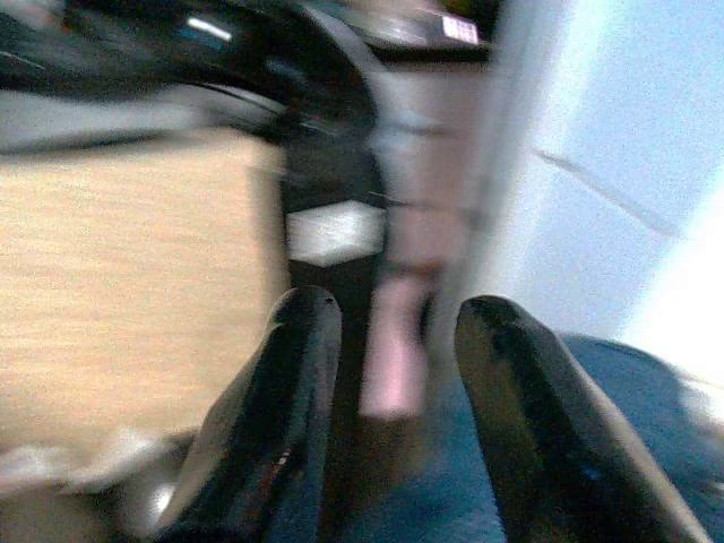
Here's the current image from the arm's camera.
<question>Guess how far point (639, 298) is from the lens. Use meters. Just the number.</question>
<answer>0.266</answer>
<question>I want to know how far point (270, 209) is from the camera. Use meters. Just the number.</question>
<answer>0.378</answer>
<question>Please determine how far apart point (503, 205) and point (527, 55) are. Use meters. Just the number.</question>
<answer>0.108</answer>
<question>How far from the camera would you say point (556, 153) is (meters)? Just the number.</question>
<answer>0.298</answer>
